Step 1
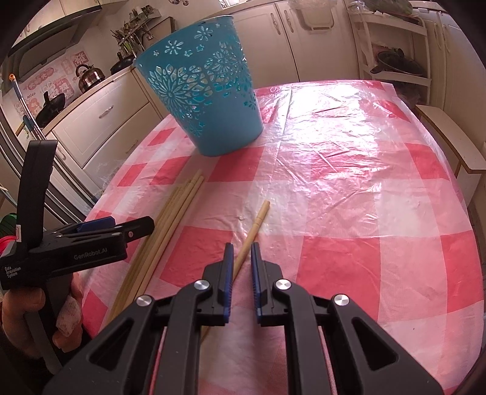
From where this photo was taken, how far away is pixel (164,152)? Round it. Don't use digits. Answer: thirty centimetres
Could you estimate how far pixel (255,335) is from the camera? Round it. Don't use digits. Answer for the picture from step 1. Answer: nine centimetres
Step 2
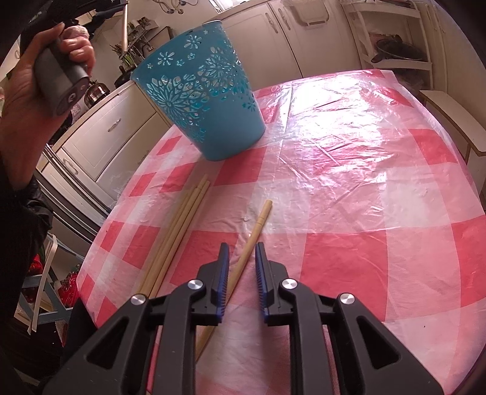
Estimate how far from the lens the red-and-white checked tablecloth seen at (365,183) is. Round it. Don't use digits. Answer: twelve centimetres
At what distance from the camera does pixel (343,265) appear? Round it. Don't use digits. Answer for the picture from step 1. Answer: ten centimetres
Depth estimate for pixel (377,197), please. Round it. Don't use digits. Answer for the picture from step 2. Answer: eleven centimetres
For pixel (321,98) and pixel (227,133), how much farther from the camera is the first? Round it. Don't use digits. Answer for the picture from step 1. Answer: four centimetres
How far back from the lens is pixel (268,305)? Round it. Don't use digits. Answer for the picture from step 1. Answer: seven centimetres
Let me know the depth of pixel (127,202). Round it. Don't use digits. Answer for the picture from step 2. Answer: thirty centimetres
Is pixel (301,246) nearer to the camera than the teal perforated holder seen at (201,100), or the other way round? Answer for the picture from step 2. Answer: pixel (301,246)
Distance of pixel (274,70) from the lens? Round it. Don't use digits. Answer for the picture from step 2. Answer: eighty-seven centimetres
